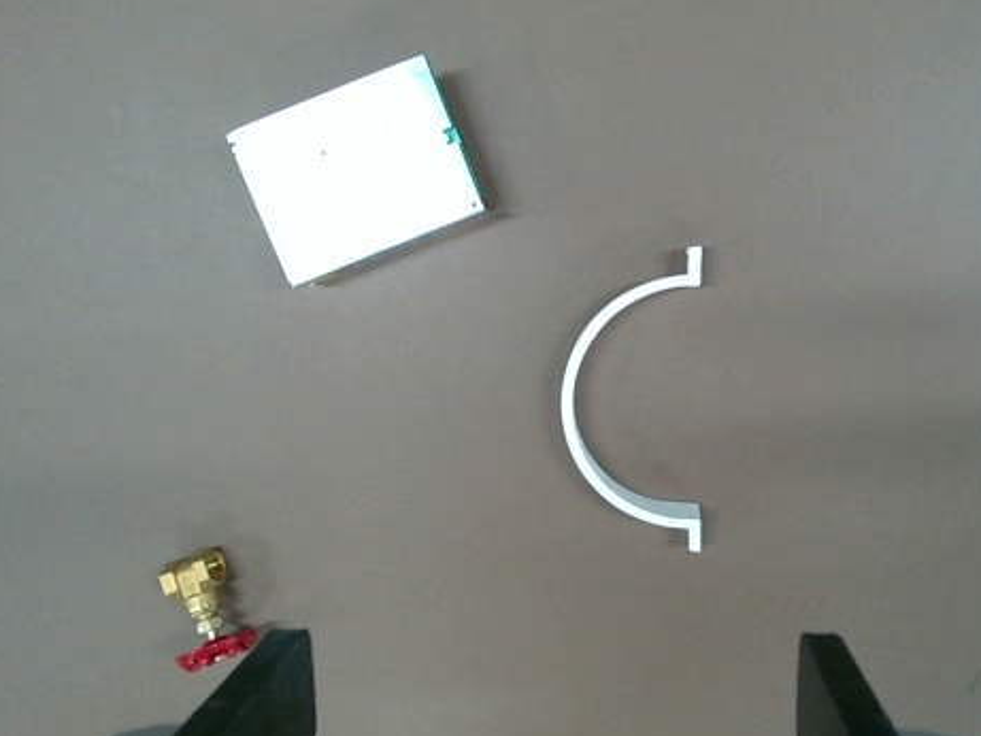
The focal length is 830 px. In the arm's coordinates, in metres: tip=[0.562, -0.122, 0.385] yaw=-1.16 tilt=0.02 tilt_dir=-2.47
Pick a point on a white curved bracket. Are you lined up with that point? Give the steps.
White curved bracket: pixel (677, 515)
Going straight down, the gripper lands at: (589, 397)
Gap right in the picture ≈ 0.058 m
Gap up in the picture ≈ -0.078 m
Picture right, in the arm's axes = (cos(yaw), sin(yaw)) = (cos(-1.16), sin(-1.16)) = (0.399, -0.917)
Picture up, in the arm's axes = (-sin(yaw), cos(yaw)) = (0.917, 0.399)
Move = gap right · picture right + gap up · picture up = 0.058 · (0.399, -0.917) + (-0.078) · (0.917, 0.399) = (-0.048, -0.084) m
New position = tip + move = (0.562, -0.122) + (-0.048, -0.084) = (0.514, -0.206) m
Length of the move = √((-0.048)² + (-0.084)²) = 0.097 m
Lined up (within 0.02 m)? 0.097 ≥ 0.02, so no
